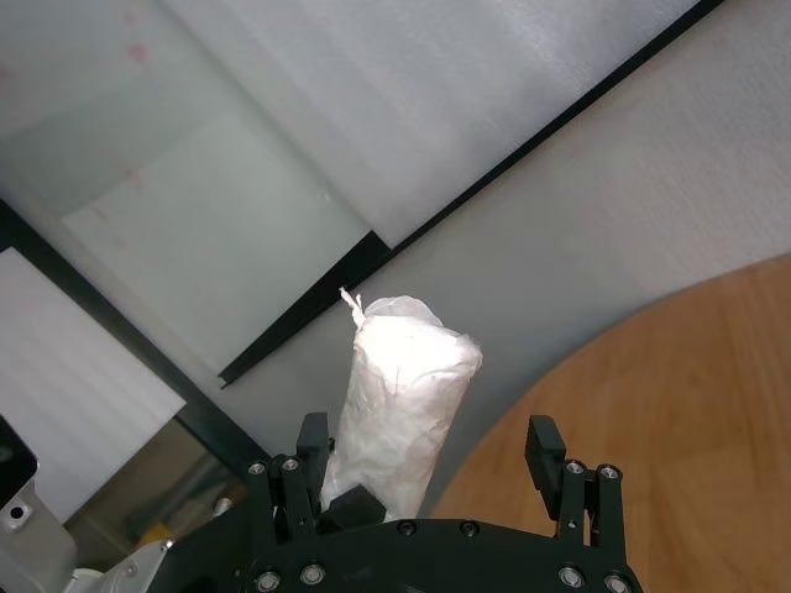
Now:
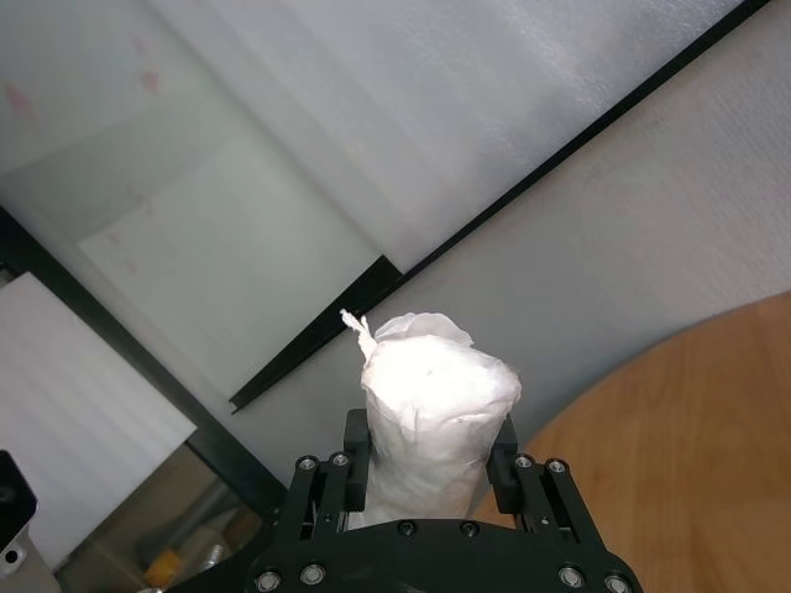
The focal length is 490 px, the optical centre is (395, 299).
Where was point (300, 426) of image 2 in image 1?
[289, 400]
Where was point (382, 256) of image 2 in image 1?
[371, 231]
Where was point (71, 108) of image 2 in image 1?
[55, 79]
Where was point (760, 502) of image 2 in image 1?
[711, 451]
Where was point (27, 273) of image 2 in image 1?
[11, 249]
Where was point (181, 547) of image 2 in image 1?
[170, 520]
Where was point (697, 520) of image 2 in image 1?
[656, 470]
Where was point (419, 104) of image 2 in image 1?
[408, 83]
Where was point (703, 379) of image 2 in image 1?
[670, 347]
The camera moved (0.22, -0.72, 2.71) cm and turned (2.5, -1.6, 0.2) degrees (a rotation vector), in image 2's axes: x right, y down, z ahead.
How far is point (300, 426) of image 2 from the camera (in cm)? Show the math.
Match in image 1: (289, 400)
Lens distortion: small
With the camera's turn undone = (289, 400) rotated by (-2.5, 1.6, -0.2) degrees = (303, 422)
Shift in y = 422 - 426 = -4 px, too small to triangulate
Depth by eye ≈ 160.0 cm
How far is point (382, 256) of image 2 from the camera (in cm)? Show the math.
Match in image 1: (371, 231)
Lens distortion: small
With the camera's turn undone = (371, 231) rotated by (-2.5, 1.6, -0.2) degrees = (385, 253)
Shift in x = 385 - 382 = 3 px, too small to triangulate
Depth by eye ≈ 77.7 cm
